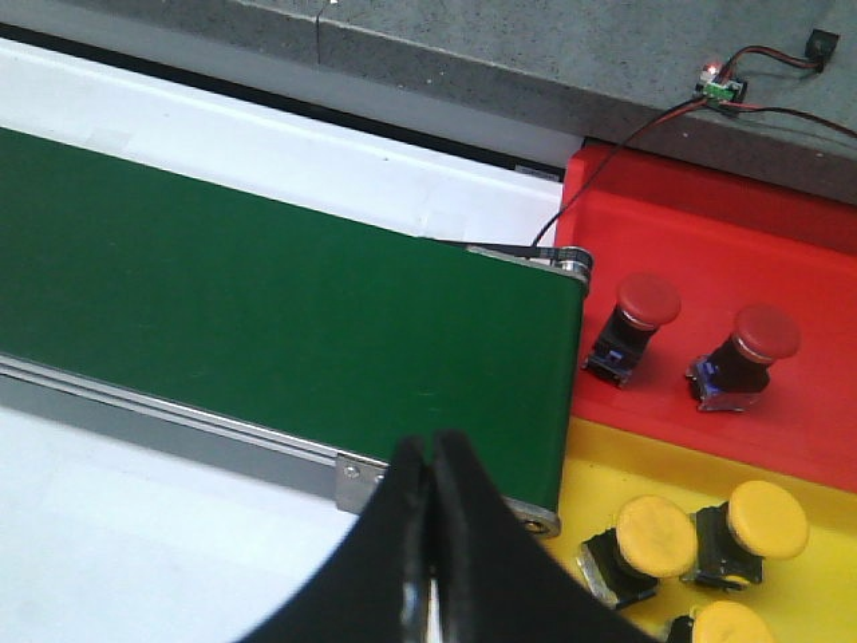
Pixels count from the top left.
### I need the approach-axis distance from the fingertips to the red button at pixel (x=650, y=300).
26.7cm

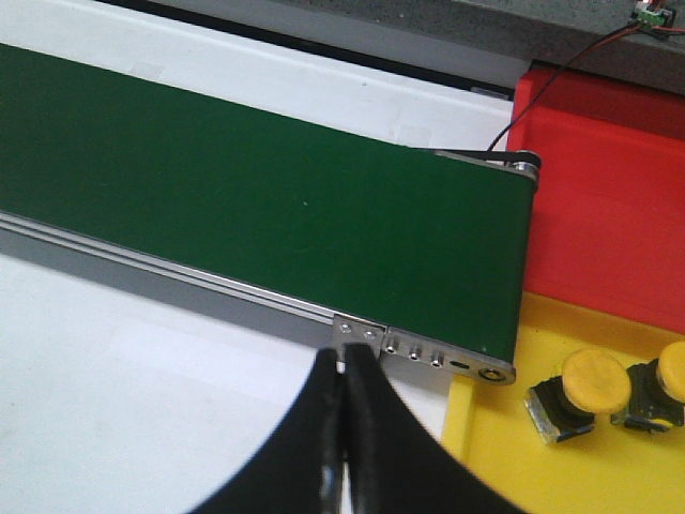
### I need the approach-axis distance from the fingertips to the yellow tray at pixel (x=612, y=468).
17.8cm

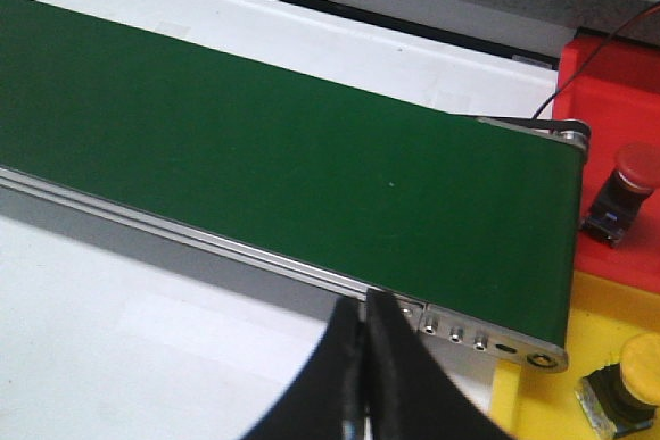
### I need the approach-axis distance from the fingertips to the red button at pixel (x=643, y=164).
25.3cm

